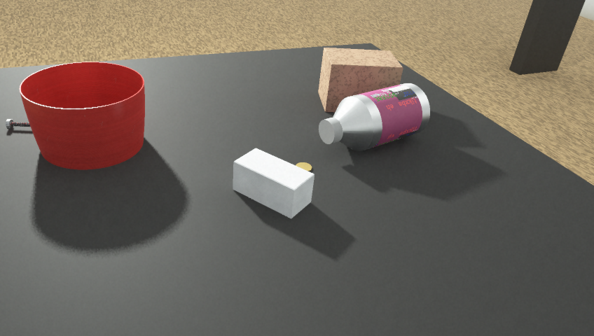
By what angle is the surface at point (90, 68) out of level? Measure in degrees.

89°

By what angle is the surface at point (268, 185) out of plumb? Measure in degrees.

0°

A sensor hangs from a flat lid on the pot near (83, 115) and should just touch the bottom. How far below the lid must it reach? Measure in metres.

0.074 meters

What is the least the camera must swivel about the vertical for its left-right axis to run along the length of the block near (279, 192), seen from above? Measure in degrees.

34°

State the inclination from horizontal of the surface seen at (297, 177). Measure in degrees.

0°

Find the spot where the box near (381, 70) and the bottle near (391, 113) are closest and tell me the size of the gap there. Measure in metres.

0.020 meters

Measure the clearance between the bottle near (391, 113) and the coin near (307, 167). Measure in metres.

0.033 meters

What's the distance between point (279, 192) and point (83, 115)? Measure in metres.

0.213 meters

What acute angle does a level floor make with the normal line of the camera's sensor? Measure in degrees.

33°

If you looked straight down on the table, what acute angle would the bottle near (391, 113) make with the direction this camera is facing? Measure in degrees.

51°

